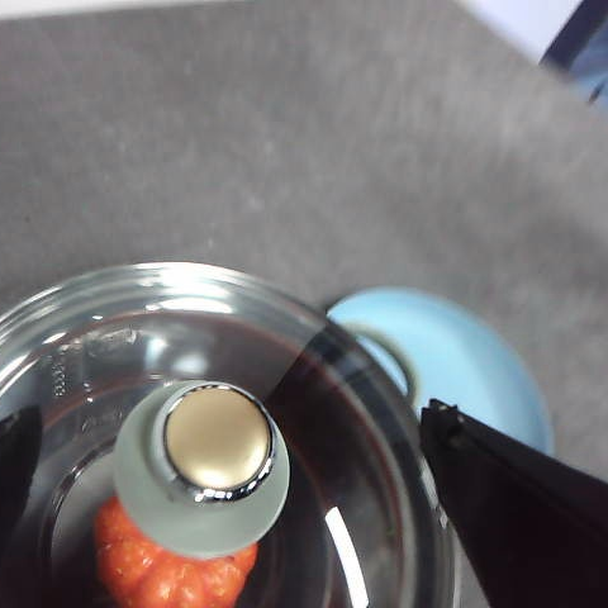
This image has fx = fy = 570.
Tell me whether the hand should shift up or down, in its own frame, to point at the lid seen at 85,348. down
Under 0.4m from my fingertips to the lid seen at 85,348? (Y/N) Y
